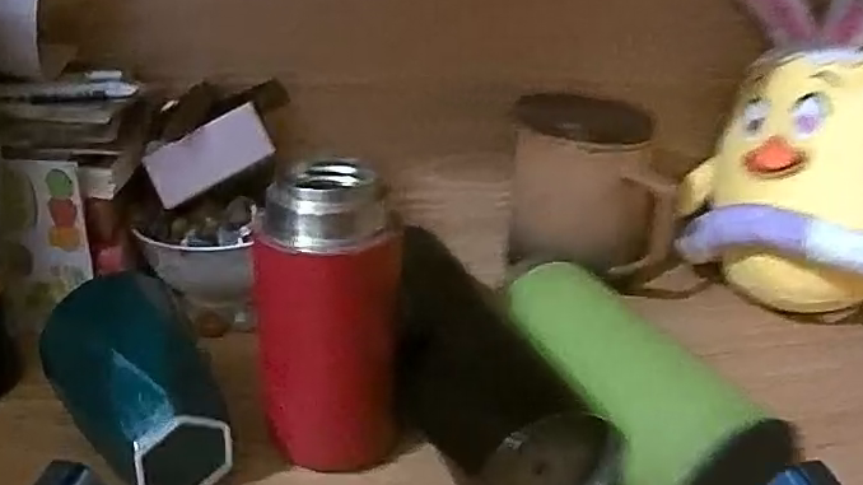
Pulling the yellow plush chick seen at 824,138 to centre it in the picture: is the leading edge its left or right side?
1) right 2) left
-> 2
To stop the green cup seen at 704,455 from being pushed sideways into the red flask seen at 329,242, which side of the green cup seen at 704,455 should a stopper go on, left or right, as the camera sees it?
1) left 2) right
-> 1
Which would be the incorrect pick if the instruction was 'take the one on the right in this view', the black tumbler seen at 535,460 or the red flask seen at 329,242?
1) the red flask 2) the black tumbler
-> 1
Which way should I slide the crop box to centre the green cup seen at 704,455, left or right?
1) left 2) right
-> 2
When a scanner sweeps this picture from top to bottom, does it reach the green cup seen at 704,455 earlier than the red flask seen at 329,242?
1) no 2) yes
-> 1
Slicing the image top to bottom at a point between the black tumbler seen at 535,460 and the yellow plush chick seen at 824,138, would the black tumbler seen at 535,460 be in the left or right half?
1) left 2) right
-> 1
